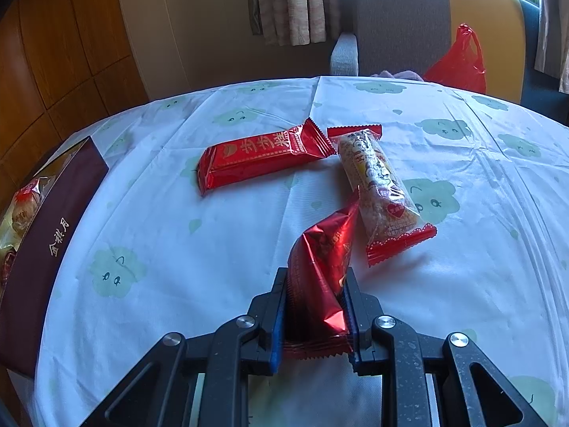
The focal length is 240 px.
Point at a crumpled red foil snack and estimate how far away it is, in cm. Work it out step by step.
Location: (319, 264)
Endpoints: (287, 272), (345, 275)
Apparent size = √((345 − 287)² + (275 − 272)²) = 58 px
Real size ≈ 2.3 cm
Depth = focal length × real size / apparent size = 240 × 2.3 / 58 = 9.5 cm
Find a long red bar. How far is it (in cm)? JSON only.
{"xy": [259, 159], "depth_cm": 18.4}
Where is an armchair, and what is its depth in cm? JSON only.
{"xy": [398, 18], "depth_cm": 64.9}
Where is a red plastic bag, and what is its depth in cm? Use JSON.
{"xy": [462, 61], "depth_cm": 42.2}
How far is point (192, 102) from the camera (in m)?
0.32
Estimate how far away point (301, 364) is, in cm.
9.6
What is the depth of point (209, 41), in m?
1.05
